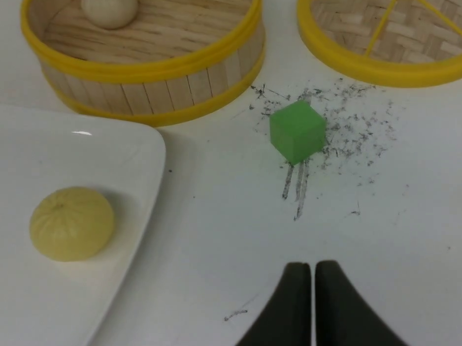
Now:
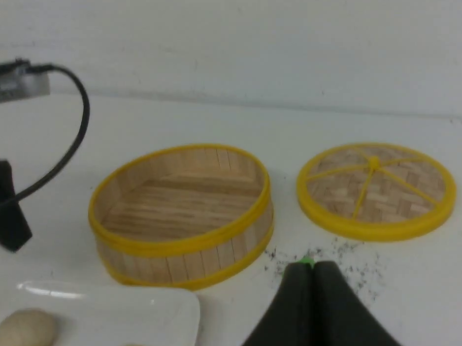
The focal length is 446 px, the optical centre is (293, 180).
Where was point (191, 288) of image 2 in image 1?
[156, 124]
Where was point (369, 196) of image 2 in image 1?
[390, 27]
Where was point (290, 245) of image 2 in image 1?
[283, 81]
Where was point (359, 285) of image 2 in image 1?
[363, 137]
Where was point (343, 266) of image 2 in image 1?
[345, 113]
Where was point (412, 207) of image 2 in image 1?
[444, 46]
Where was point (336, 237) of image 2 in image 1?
[341, 77]
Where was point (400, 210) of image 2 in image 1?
[426, 48]
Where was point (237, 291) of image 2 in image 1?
[214, 134]
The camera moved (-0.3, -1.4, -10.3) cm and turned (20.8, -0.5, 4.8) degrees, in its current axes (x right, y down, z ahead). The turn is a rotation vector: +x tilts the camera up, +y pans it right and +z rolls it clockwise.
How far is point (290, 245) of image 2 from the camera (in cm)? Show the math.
Match in image 1: (283, 81)
Lens distortion: small
Corrected for the turn = (283, 81) rotated by (-20.8, 0.5, -4.8) degrees = (286, 246)
Shift in x = 286 - 290 = -4 px, too small to triangulate
Estimated depth: about 55.6 cm
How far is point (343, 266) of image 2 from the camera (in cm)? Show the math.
Match in image 1: (345, 113)
Lens distortion: small
Corrected for the turn = (345, 113) rotated by (-20.8, 0.5, -4.8) degrees = (351, 272)
Shift in x = 351 - 343 = 8 px, too small to triangulate
Estimated depth: about 51.9 cm
